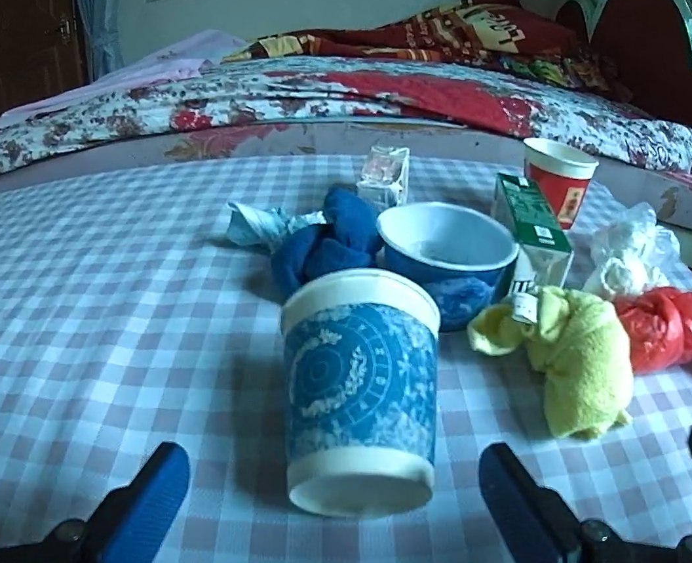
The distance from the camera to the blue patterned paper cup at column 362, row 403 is 12.6 cm.
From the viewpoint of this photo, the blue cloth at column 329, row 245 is 22.5 cm away.
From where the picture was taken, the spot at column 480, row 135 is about 55.2 cm away.
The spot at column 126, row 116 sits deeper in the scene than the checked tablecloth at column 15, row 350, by 30.3 cm.
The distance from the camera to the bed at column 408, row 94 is 54.6 cm.
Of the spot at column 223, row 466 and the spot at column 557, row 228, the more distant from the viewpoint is the spot at column 557, row 228.
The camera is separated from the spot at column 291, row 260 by 23.6 cm.
